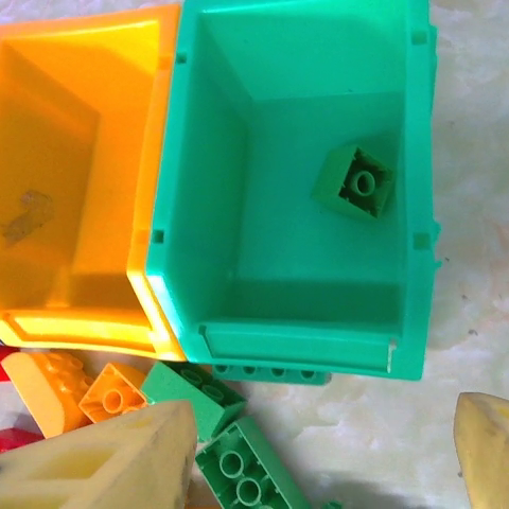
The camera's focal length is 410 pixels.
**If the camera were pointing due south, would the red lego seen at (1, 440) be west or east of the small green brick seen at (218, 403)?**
East

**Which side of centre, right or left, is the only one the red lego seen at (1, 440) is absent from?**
Right

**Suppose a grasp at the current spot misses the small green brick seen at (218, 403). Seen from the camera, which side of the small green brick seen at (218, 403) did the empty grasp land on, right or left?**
Right

